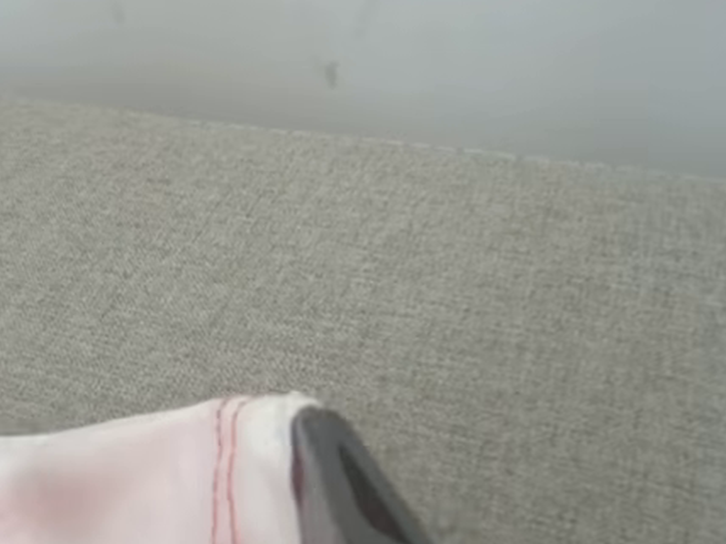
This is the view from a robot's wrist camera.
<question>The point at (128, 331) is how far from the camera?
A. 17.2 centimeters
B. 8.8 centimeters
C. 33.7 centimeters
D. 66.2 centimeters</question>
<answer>A.</answer>
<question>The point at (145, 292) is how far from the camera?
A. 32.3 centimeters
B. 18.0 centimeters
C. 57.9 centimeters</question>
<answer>B.</answer>
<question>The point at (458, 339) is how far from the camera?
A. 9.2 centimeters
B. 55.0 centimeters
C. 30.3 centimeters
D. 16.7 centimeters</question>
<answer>D.</answer>
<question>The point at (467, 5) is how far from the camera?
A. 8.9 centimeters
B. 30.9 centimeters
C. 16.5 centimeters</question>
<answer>B.</answer>
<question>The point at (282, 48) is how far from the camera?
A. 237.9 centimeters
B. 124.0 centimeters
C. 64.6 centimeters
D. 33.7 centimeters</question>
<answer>D.</answer>
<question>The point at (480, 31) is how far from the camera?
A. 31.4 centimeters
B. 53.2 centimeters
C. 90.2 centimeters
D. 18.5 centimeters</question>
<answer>A.</answer>
